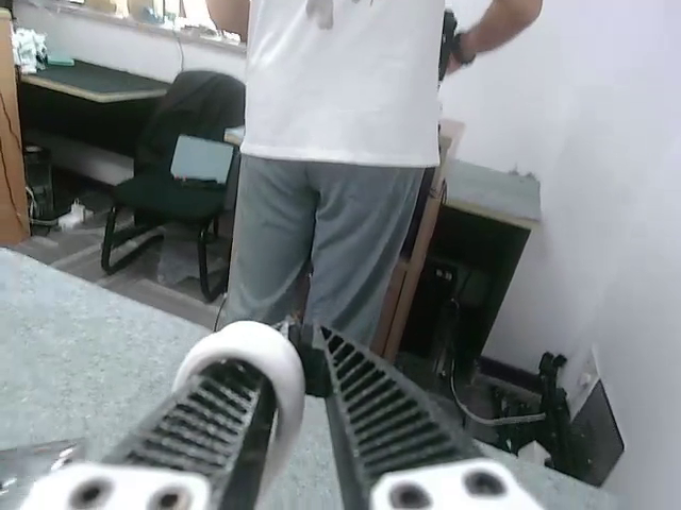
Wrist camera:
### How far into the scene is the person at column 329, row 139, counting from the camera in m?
0.793 m

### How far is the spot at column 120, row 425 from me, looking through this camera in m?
0.495 m

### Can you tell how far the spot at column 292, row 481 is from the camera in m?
0.469 m

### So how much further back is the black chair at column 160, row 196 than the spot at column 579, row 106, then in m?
0.347 m

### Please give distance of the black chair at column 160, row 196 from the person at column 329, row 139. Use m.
1.148 m

